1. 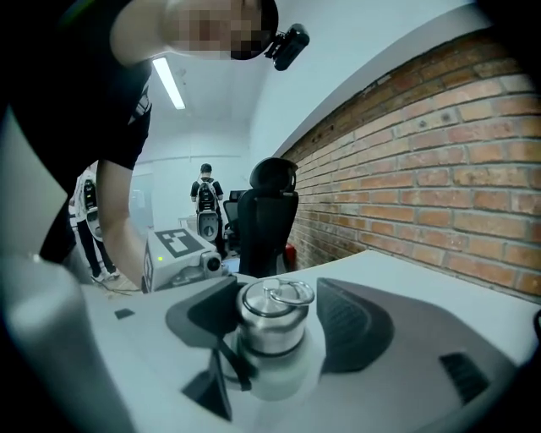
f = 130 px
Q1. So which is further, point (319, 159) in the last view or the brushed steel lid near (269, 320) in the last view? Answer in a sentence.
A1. Ranking point (319, 159) in the last view and the brushed steel lid near (269, 320) in the last view by depth, the farther comes out as point (319, 159) in the last view.

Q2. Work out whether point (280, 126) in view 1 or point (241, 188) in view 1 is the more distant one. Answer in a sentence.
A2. Comparing point (280, 126) in view 1 with point (241, 188) in view 1, the object at greater depth is point (241, 188) in view 1.

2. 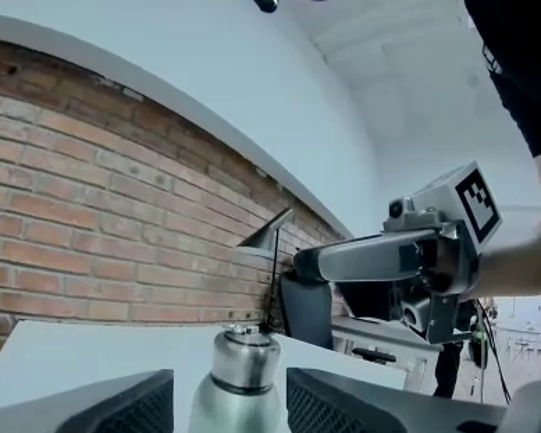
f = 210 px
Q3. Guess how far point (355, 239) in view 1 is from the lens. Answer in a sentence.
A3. Point (355, 239) in view 1 appears at a camera distance of 53.4 centimeters.

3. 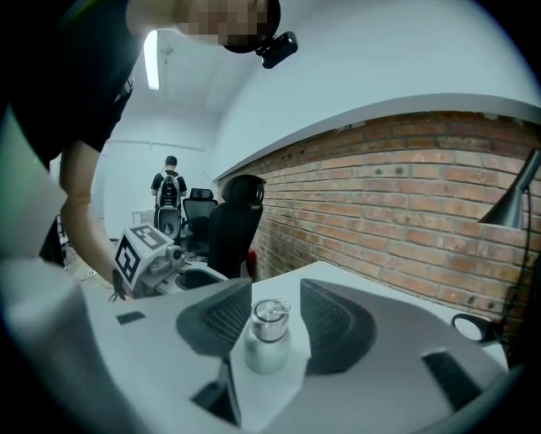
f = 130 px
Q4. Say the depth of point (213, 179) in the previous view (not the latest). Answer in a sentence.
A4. The estimated depth of point (213, 179) in the previous view (not the latest) from the camera is 77.5 centimeters.

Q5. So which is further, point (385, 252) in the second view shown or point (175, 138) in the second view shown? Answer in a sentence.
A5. Of point (385, 252) in the second view shown and point (175, 138) in the second view shown, the one farther from the camera is point (175, 138) in the second view shown.

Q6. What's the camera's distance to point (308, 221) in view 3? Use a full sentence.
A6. The distance between the camera and point (308, 221) in view 3 comes out to 72.5 centimeters.

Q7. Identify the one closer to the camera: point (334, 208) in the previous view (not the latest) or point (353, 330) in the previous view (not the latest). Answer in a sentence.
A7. Of point (353, 330) in the previous view (not the latest) and point (334, 208) in the previous view (not the latest), the one nearer the lens is point (353, 330) in the previous view (not the latest).

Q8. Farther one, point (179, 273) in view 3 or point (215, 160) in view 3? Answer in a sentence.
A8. Between point (179, 273) in view 3 and point (215, 160) in view 3, the one lying at greater depth is point (215, 160) in view 3.

